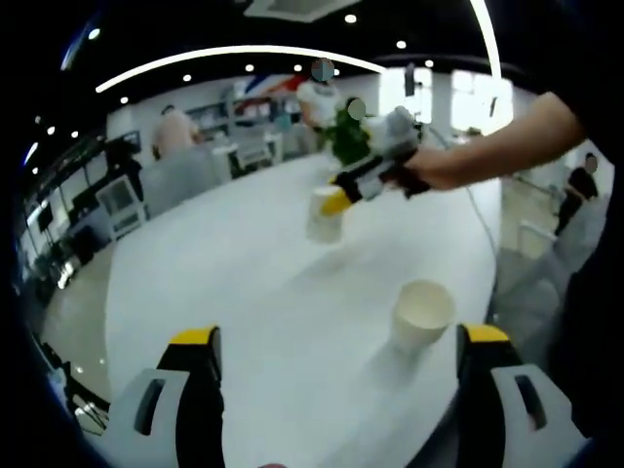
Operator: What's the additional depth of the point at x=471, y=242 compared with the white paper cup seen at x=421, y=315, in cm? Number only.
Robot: 26.5
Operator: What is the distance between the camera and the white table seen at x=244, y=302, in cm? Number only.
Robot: 35.5
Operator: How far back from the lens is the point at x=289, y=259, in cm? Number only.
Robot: 45.7
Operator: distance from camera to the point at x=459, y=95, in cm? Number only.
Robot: 325.9
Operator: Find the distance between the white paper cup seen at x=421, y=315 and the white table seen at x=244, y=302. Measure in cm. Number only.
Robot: 30.8
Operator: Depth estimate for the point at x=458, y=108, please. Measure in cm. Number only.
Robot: 345.4
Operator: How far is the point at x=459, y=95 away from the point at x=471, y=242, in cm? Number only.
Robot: 507.4
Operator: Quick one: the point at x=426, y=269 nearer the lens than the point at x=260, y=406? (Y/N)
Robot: N
